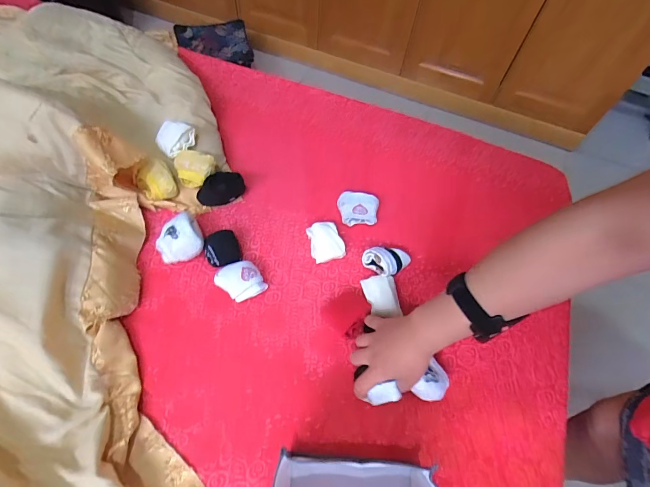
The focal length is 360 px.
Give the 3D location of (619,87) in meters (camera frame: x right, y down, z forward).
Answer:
(1.143, -0.606, 1.393)

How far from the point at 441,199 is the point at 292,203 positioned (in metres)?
0.309

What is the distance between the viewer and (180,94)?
74.7 cm

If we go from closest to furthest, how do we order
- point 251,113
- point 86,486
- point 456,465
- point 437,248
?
point 86,486
point 456,465
point 437,248
point 251,113

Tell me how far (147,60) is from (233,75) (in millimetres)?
200

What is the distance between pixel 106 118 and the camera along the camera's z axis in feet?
2.297

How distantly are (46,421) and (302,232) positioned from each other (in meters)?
0.453

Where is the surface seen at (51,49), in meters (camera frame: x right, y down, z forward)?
(-0.562, -0.399, 0.736)

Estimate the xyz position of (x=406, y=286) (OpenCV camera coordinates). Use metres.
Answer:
(0.142, 0.075, 0.630)

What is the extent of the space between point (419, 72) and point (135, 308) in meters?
1.562

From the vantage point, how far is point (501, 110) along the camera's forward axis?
5.200 feet

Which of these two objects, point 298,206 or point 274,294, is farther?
point 298,206

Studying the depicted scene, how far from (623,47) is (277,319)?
156.4cm

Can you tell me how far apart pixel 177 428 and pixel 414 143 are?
28.21 inches

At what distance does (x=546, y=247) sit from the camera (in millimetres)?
329

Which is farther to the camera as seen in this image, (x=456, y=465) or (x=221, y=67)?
(x=221, y=67)

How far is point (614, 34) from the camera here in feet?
4.123

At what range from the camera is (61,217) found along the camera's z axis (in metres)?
0.566

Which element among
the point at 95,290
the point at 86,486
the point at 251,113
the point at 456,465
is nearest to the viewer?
the point at 86,486

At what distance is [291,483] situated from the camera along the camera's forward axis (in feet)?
1.503

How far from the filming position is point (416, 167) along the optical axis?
0.792 metres

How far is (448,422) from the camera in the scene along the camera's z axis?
51.1 cm
